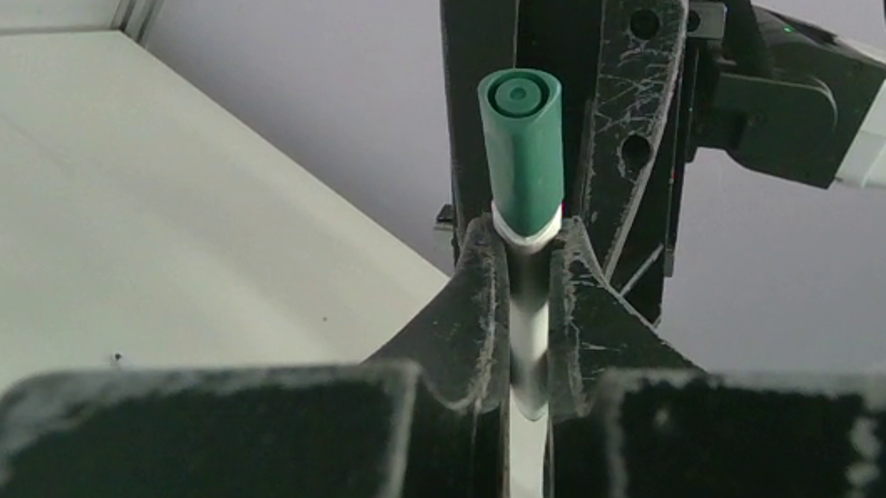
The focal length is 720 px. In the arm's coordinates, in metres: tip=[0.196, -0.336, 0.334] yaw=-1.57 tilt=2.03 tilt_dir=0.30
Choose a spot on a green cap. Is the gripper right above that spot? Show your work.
Green cap: pixel (520, 92)
Where the gripper would land: below the picture
Offset right in the picture ≈ -0.021 m
Offset up in the picture ≈ -0.026 m (measured parallel to the ground, though from here the point appears above the landing spot)
Picture right, in the arm's axes = (cos(yaw), sin(yaw)) = (cos(-1.57), sin(-1.57)) = (0.001, -1.000)
Picture up, in the arm's axes = (-sin(yaw), cos(yaw)) = (1.000, 0.001)
Move = offset right × picture right + offset up × picture up = -0.021 × (0.001, -1.000) + (-0.026) × (1.000, 0.001) = (-0.026, 0.021) m
Goal = tip + move = (0.196, -0.336) + (-0.026, 0.021) = (0.170, -0.315) m
Length of the move = √((-0.026)² + 0.021²) = 0.033 m
Lined up (within 0.02 m)? 0.033 ≥ 0.02, so no
